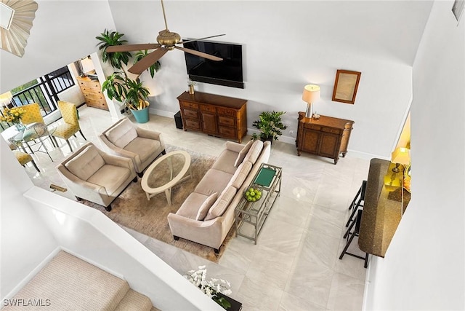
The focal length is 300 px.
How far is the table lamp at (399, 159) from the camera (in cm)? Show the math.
Edges: (398, 147), (398, 169)
True span ≈ 25.4 cm
Span in the image = 169 - 147 = 22 px
Depth = focal length · true span / span in the image = 300 · 25.4 / 22 = 346.4 cm
